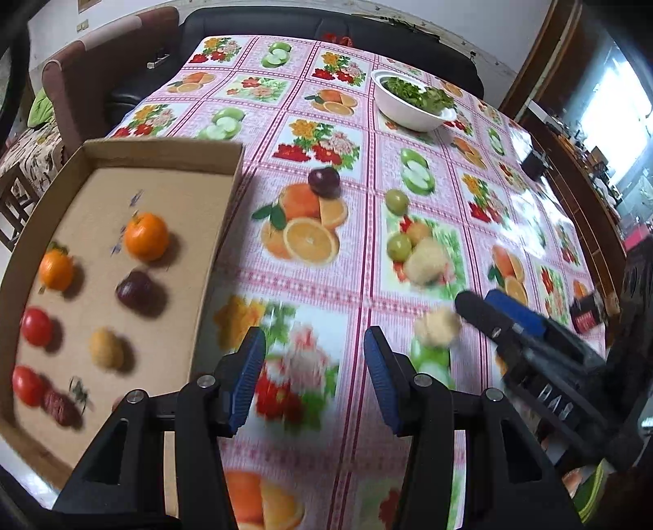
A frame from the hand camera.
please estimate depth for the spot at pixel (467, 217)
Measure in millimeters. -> Looks like 261mm.
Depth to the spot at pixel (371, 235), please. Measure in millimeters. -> Close to 219mm.
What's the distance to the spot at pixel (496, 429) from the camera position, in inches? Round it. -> Estimated at 2in.
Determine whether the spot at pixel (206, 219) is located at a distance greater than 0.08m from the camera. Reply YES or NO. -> YES
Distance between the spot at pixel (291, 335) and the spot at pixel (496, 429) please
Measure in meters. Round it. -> Looks like 0.14m.
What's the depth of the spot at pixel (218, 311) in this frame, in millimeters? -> 164mm or so.
